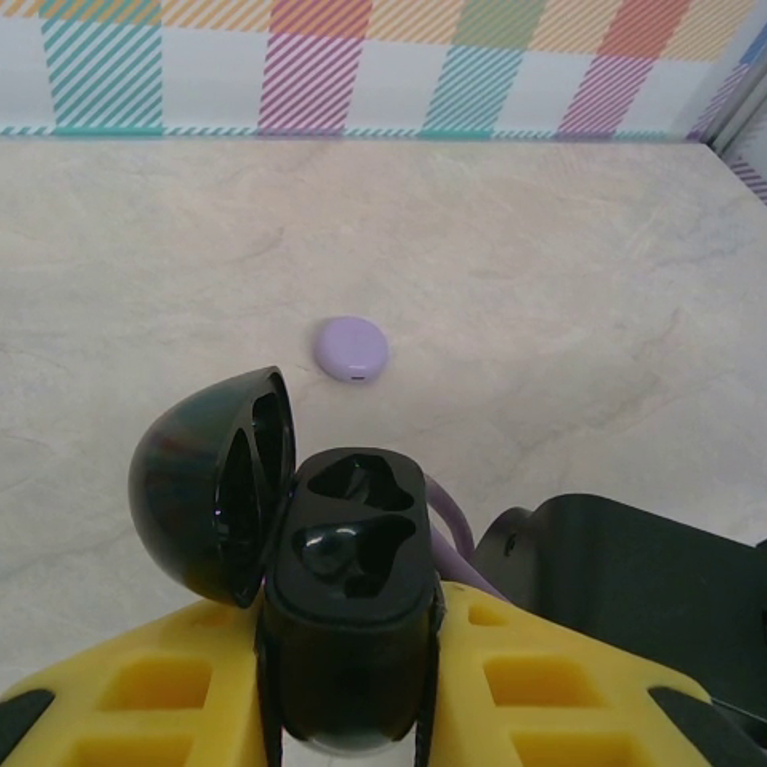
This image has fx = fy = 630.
width of the round lilac case in scene (cm) = 4.9
